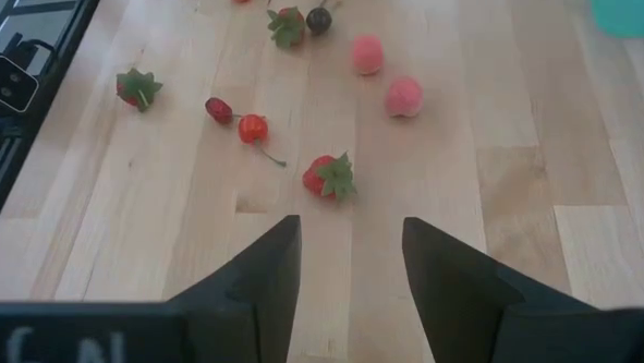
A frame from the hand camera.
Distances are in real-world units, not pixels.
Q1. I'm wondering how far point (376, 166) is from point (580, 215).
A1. My estimate is 144 millimetres.

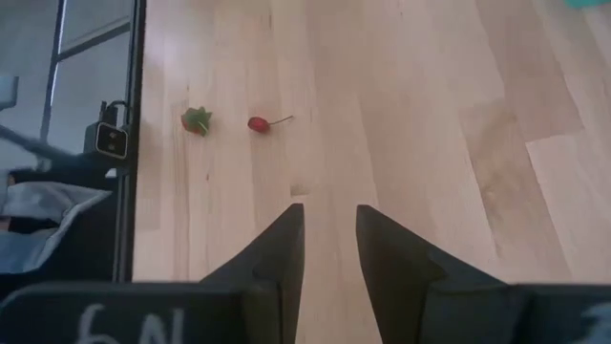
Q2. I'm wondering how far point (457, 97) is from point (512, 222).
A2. My estimate is 129 millimetres.

